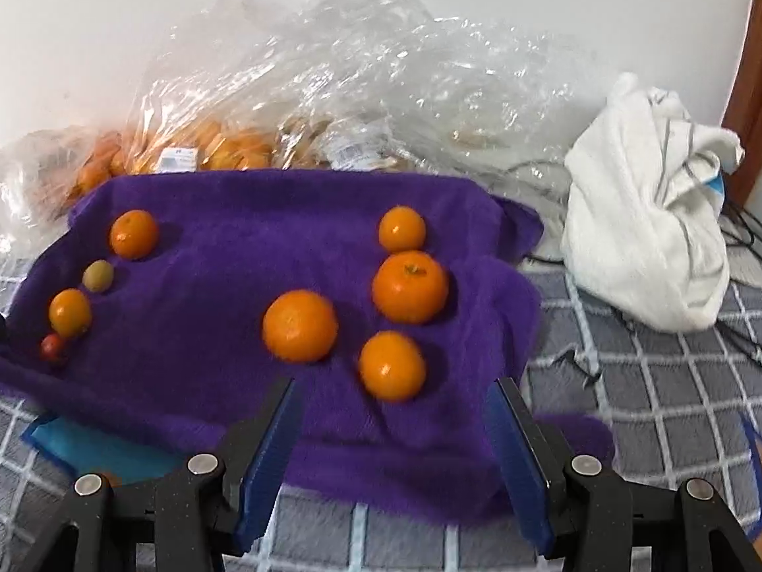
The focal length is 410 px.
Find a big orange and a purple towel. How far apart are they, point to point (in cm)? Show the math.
Big orange: pixel (409, 287), depth ~ 21.8 cm
Purple towel: pixel (171, 364), depth ~ 21.5 cm
Offset across the image ~ 14.9 cm
Depth offset = 21.8 - 21.5 = 0.3 cm
Distance = sqrt(offset across the image**2 + depth offset**2) = sqrt(14.9**2 + 0.3**2) = 14.9 cm
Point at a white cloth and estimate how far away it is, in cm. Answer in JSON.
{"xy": [643, 245], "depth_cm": 20.7}
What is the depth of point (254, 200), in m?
0.301
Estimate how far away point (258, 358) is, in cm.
22.1
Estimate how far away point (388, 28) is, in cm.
32.3
